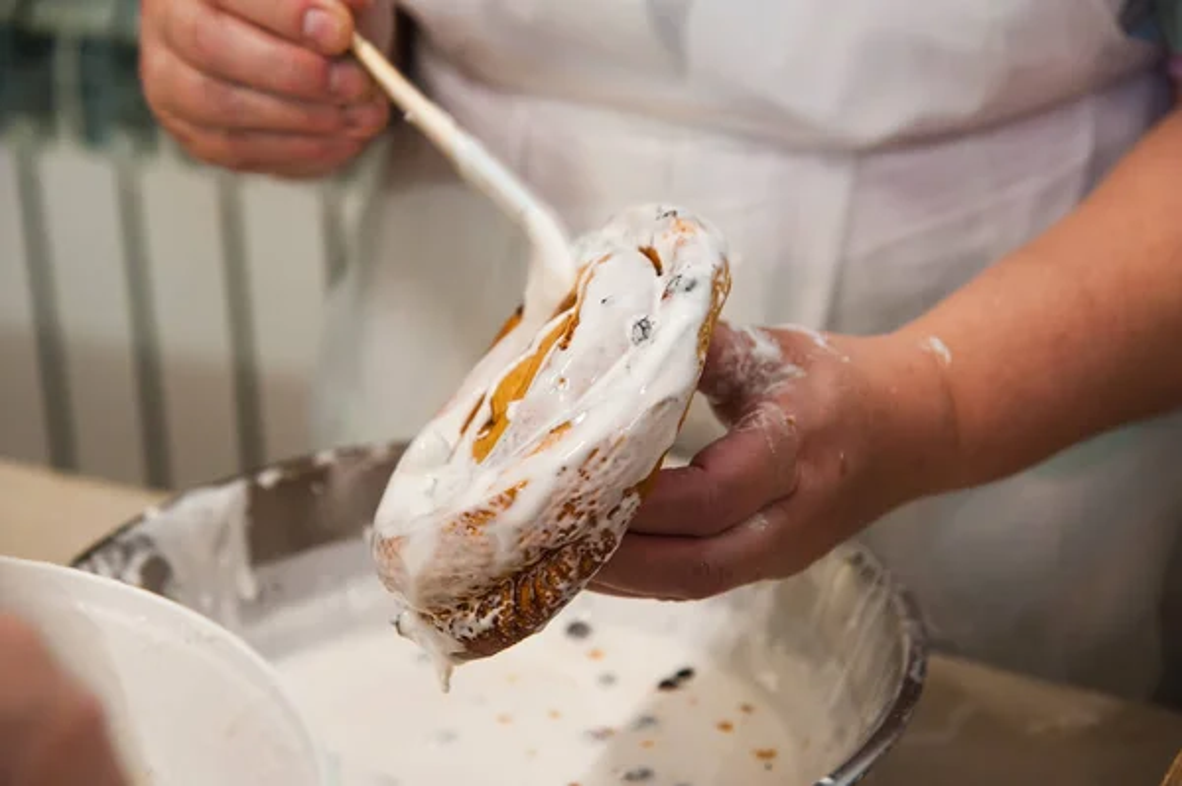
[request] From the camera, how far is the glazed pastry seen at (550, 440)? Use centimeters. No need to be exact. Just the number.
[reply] 62
